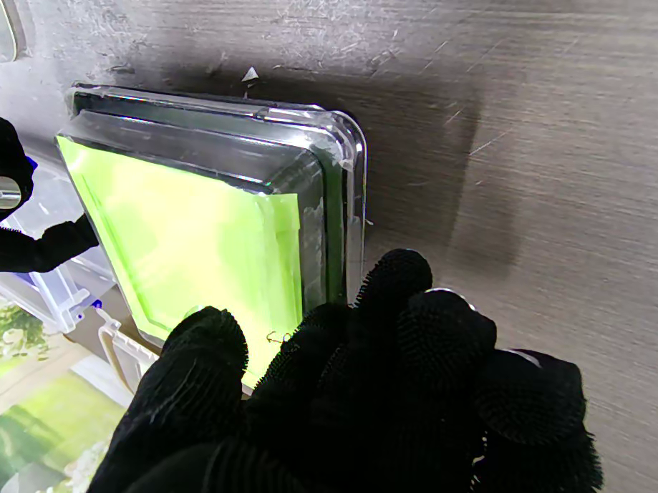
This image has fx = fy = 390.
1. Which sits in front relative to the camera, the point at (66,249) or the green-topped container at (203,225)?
the green-topped container at (203,225)
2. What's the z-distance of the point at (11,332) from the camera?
~59.9 centimetres
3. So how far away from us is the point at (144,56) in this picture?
~19.2 centimetres
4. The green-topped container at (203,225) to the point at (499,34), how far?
~11.1 centimetres
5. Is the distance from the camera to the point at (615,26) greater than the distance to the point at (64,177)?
no
